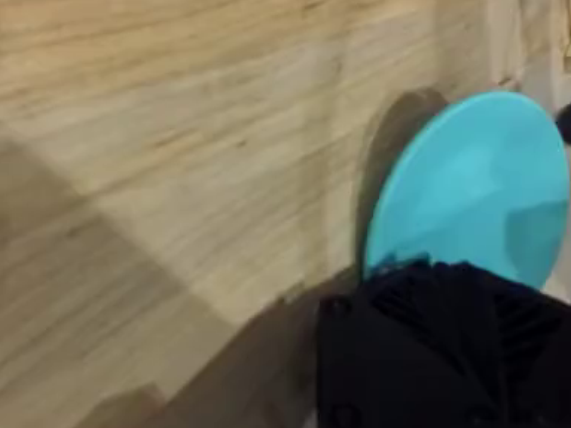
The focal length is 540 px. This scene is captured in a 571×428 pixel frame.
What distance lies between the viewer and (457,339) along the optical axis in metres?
0.155

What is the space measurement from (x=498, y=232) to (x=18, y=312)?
0.567 feet

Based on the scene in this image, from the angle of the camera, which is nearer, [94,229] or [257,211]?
[94,229]

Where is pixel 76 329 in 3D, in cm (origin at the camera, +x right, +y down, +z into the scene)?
(-4.1, 2.3, 10.8)

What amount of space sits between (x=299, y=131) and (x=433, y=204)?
0.065 meters

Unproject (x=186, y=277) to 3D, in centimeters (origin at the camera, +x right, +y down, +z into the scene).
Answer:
(-2.3, 1.5, 12.9)

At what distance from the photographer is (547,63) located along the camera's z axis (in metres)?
0.364

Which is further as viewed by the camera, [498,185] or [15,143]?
[498,185]

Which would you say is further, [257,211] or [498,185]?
[498,185]

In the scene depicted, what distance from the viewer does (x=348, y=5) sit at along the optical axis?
17.4 cm

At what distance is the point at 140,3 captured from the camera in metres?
0.114

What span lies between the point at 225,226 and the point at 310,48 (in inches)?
2.37

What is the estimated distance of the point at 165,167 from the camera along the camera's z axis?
12.2 centimetres

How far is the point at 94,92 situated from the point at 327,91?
0.263 ft

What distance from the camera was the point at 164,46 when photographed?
120mm

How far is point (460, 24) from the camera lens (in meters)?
0.244

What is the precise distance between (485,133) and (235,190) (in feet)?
0.346

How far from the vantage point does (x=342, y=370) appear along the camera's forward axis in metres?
0.140

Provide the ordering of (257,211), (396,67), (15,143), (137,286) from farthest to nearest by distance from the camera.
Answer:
(396,67)
(257,211)
(137,286)
(15,143)

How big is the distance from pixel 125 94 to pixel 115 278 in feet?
0.125

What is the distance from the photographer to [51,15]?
0.329 ft

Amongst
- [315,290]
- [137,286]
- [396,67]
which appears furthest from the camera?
[396,67]

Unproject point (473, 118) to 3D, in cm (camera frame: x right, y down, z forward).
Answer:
(6.7, -3.4, 19.2)
